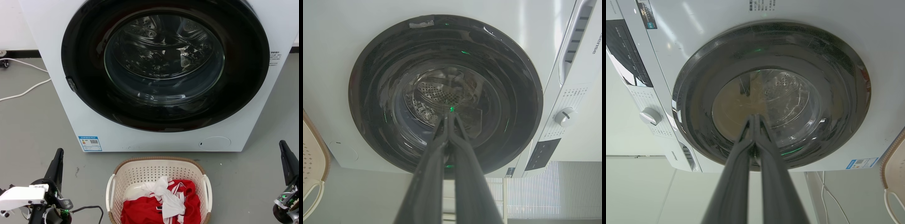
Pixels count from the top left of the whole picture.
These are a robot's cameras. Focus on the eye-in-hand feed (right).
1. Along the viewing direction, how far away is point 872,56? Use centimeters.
33.9 centimeters.
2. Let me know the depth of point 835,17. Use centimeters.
29.0 centimeters.
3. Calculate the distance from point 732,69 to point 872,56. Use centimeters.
31.3 centimeters.
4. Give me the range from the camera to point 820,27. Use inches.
11.7 inches.
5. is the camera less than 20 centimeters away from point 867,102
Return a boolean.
False
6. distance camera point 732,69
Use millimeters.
312 millimeters.
